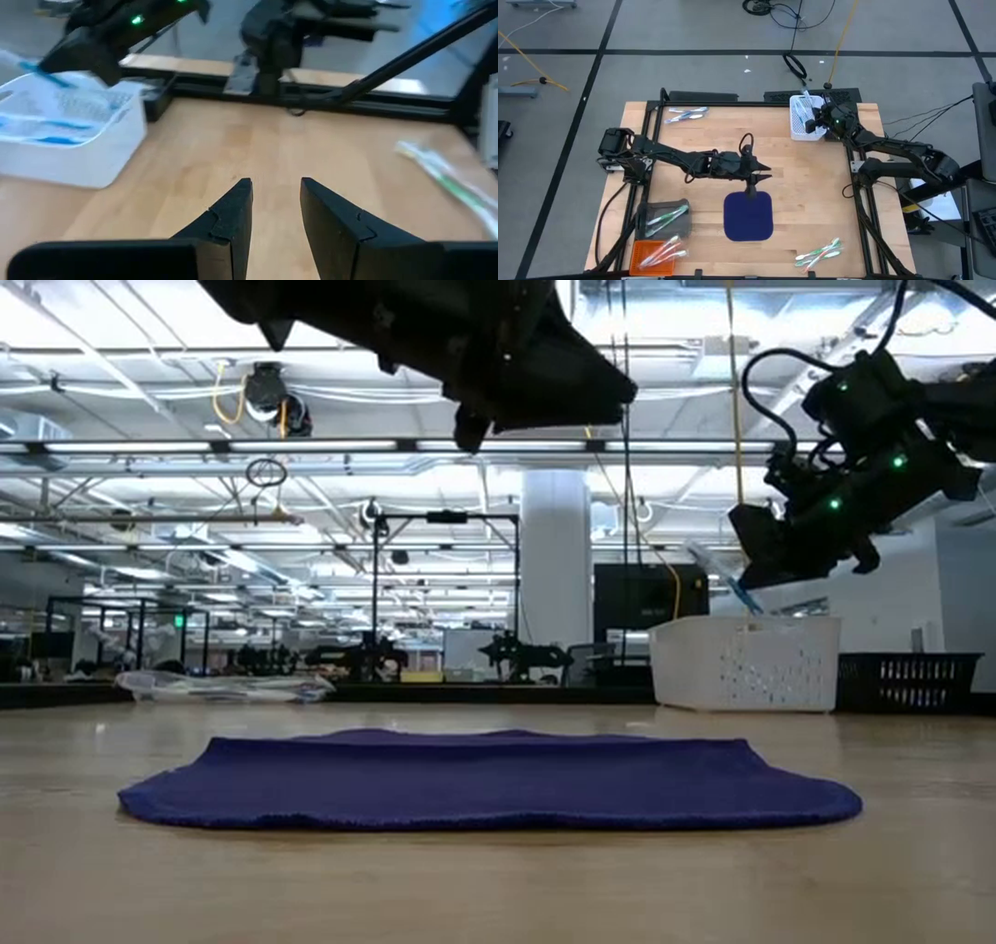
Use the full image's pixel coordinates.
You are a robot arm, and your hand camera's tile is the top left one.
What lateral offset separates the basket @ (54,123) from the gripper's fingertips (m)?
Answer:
0.314 m to the left.
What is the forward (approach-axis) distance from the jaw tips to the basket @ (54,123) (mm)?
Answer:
272 mm.
